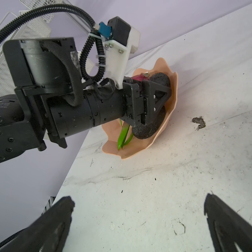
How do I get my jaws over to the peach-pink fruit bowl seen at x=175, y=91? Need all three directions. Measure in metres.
0.074 meters right / 0.014 meters up / 0.221 meters forward
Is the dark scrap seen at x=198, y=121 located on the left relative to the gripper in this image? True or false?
false
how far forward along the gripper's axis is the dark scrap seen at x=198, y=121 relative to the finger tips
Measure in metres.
around 0.188 meters
